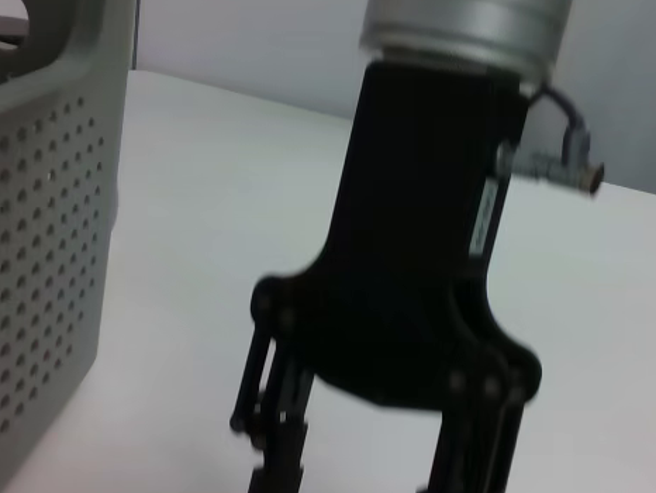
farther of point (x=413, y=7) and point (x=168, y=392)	point (x=168, y=392)
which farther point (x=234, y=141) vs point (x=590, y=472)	point (x=234, y=141)
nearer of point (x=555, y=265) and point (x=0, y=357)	point (x=0, y=357)
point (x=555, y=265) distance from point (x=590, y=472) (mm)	231
